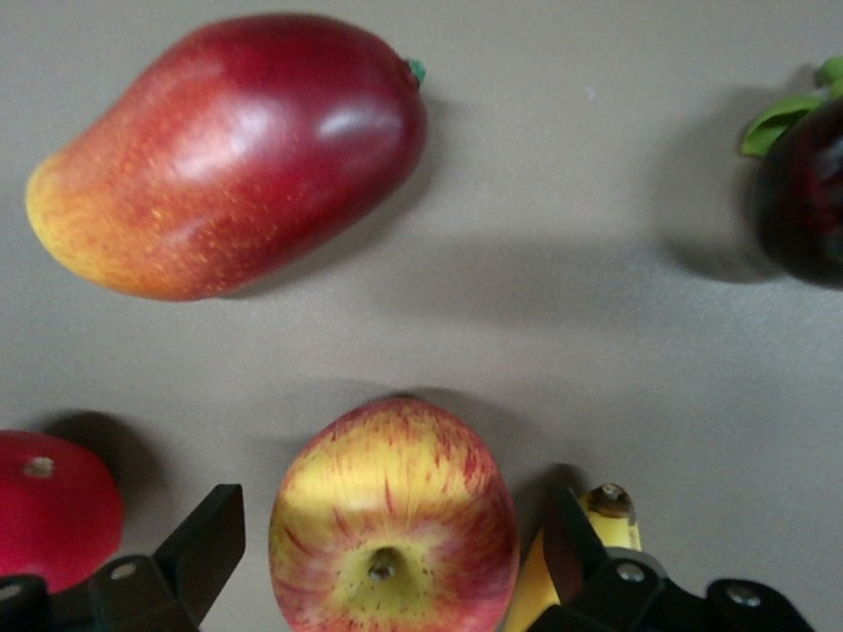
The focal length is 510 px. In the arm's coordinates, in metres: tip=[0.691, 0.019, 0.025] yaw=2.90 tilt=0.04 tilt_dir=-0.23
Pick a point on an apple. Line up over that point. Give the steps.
Apple: at (393, 532)
Going straight down, the gripper lands at: (393, 514)
Gap right in the picture ≈ 0.004 m
Gap up in the picture ≈ 0.012 m, after correcting for the viewing angle (in raw pixels, the point is below the landing spot)
Picture right, in the arm's axes = (cos(yaw), sin(yaw)) = (cos(2.90), sin(2.90)) = (-0.971, 0.239)
Picture up, in the arm's axes = (-sin(yaw), cos(yaw)) = (-0.239, -0.971)
Move = gap right × picture right + gap up × picture up = 0.004 × (-0.971, 0.239) + 0.012 × (-0.239, -0.971) = (-0.007, -0.011) m
Goal = tip + move = (0.691, 0.019) + (-0.007, -0.011) = (0.684, 0.008) m
Distance to move = √((-0.007)² + (-0.011)²) = 0.013 m
Lined up before the move (within 0.02 m)? 0.013 < 0.02, so yes
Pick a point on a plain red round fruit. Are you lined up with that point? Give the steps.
Plain red round fruit: at (59, 497)
Going straight down, the gripper lands at: (393, 514)
Gap right in the picture ≈ -0.102 m
Gap up in the picture ≈ 0.010 m
Picture right, in the arm's axes = (cos(yaw), sin(yaw)) = (cos(2.90), sin(2.90)) = (-0.971, 0.239)
Picture up, in the arm's axes = (-sin(yaw), cos(yaw)) = (-0.239, -0.971)
Move = gap right × picture right + gap up × picture up = -0.102 × (-0.971, 0.239) + 0.010 × (-0.239, -0.971) = (0.097, -0.034) m
Goal = tip + move = (0.691, 0.019) + (0.097, -0.034) = (0.788, -0.015) m
Distance to move = √(0.097² + (-0.034)²) = 0.103 m
Lined up (within 0.02 m)? 0.103 ≥ 0.02, so no
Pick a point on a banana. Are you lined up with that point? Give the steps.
Banana: at (607, 506)
Going straight down, the gripper lands at: (393, 514)
Gap right in the picture ≈ 0.070 m
Gap up in the picture ≈ 0.000 m
Picture right, in the arm's axes = (cos(yaw), sin(yaw)) = (cos(2.90), sin(2.90)) = (-0.971, 0.239)
Picture up, in the arm's axes = (-sin(yaw), cos(yaw)) = (-0.239, -0.971)
Move = gap right × picture right + gap up × picture up = 0.070 × (-0.971, 0.239) + 0.000 × (-0.239, -0.971) = (-0.068, 0.017) m
Goal = tip + move = (0.691, 0.019) + (-0.068, 0.017) = (0.623, 0.036) m
Distance to move = √((-0.068)² + 0.017²) = 0.070 m
Lined up (within 0.02 m)? 0.070 ≥ 0.02, so no
